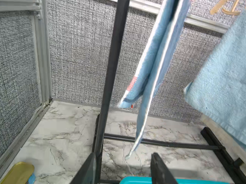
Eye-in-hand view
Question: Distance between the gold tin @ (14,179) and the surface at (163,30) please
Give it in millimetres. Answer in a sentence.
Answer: I get 435 millimetres.

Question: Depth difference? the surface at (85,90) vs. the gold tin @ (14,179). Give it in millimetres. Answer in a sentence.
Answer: The gap is 340 millimetres.

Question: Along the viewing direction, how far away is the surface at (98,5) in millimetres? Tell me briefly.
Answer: 462 millimetres, roughly.

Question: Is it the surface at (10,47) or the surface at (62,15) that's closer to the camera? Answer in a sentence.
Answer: I'd say the surface at (10,47).

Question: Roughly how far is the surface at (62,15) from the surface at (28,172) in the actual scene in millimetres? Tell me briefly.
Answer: Best guess: 484 millimetres.

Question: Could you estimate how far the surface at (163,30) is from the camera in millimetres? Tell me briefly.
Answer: About 144 millimetres.

